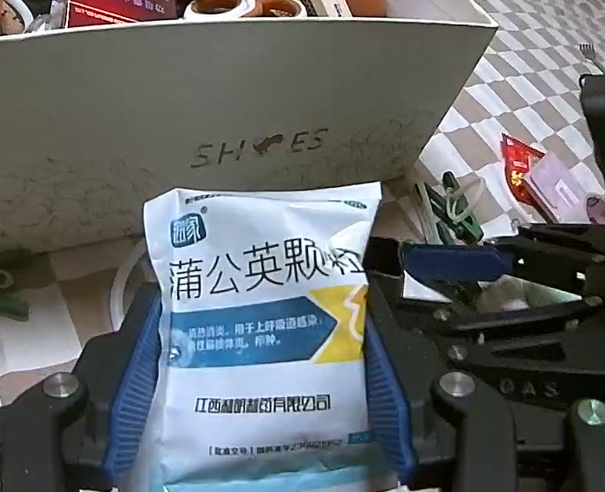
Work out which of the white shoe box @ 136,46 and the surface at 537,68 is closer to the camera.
The white shoe box @ 136,46.
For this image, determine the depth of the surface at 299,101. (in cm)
18.2 cm.
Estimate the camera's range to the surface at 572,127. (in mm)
414 mm.
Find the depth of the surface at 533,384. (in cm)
13.4 cm.
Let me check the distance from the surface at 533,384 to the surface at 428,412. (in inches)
3.0 in.
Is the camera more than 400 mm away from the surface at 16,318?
No.
